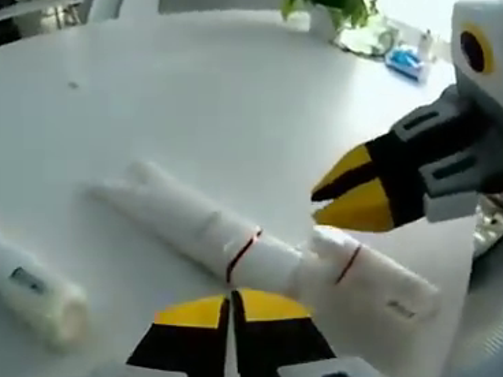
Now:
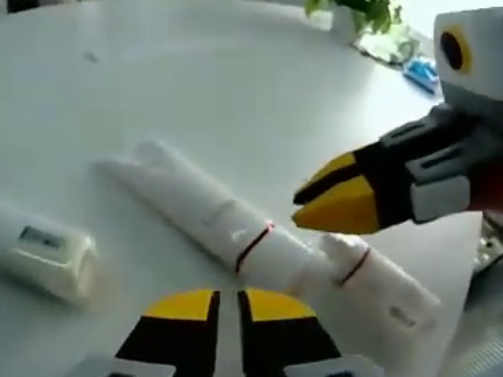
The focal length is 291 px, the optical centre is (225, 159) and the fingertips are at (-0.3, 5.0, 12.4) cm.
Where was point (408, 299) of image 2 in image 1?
[405, 292]
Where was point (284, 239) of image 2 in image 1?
[272, 245]
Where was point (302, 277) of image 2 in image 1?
[295, 280]
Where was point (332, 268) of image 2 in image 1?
[324, 269]
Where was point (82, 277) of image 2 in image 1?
[66, 322]
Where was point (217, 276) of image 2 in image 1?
[209, 287]
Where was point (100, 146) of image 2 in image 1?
[88, 173]
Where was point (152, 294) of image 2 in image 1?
[150, 310]
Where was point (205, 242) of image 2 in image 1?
[195, 256]
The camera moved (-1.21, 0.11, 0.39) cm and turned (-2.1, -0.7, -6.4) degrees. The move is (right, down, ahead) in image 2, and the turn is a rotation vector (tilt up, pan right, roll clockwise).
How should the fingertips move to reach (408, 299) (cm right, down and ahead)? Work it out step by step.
In image 1: (405, 292)
Lens distortion: too large to triangulate
Estimated depth ≈ 16.3 cm
Right of the camera ≈ 13.4 cm
Down from the camera ≈ 10.3 cm
Offset = (right, down, depth) − fingertips = (13.4, 10.3, 16.3) − (-0.3, 5.0, 12.4) = (13.7, 5.3, 3.9) cm
Between the fingers? no
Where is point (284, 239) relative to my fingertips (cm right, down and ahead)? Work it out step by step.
In image 1: (272, 245)
Lens distortion: too large to triangulate
Estimated depth ≈ 18.8 cm
Right of the camera ≈ 4.0 cm
Down from the camera ≈ 5.4 cm
Offset = (right, down, depth) − fingertips = (4.0, 5.4, 18.8) − (-0.3, 5.0, 12.4) = (4.3, 0.4, 6.4) cm
Between the fingers? no
